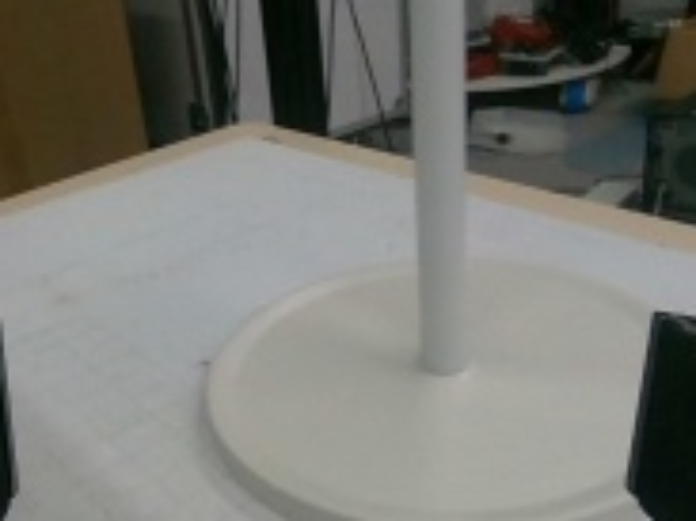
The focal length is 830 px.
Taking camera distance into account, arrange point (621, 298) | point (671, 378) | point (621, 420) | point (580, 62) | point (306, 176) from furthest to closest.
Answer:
point (580, 62) > point (306, 176) > point (621, 298) > point (621, 420) > point (671, 378)

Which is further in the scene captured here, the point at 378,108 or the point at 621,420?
the point at 378,108

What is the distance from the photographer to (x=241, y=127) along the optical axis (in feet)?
2.593

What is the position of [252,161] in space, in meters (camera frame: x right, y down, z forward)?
(-0.080, -0.081, 0.685)

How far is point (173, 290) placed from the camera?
478mm

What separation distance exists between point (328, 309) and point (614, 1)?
3328 millimetres

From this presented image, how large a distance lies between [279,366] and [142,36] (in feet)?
7.627

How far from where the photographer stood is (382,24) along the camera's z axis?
263.9 cm

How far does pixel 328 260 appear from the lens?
1.626ft

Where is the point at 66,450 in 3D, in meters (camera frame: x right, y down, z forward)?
(-0.122, 0.082, 0.341)

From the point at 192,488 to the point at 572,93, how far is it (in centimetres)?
297.1

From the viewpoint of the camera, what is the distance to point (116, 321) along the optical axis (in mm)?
446

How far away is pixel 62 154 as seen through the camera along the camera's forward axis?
79.70 inches

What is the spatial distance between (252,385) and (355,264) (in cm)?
14.9

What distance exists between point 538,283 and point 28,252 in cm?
33.7

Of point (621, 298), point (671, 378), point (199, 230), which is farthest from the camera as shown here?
point (199, 230)

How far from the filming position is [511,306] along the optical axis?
408 mm

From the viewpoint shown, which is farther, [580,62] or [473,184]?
[580,62]

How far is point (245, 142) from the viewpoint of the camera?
741 millimetres

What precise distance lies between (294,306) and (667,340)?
32.9cm

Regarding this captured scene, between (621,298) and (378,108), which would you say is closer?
(621,298)

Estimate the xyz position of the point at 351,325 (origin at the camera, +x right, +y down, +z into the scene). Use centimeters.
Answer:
(0.0, 3.2, 40.1)

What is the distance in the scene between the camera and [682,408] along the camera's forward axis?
3.83 inches
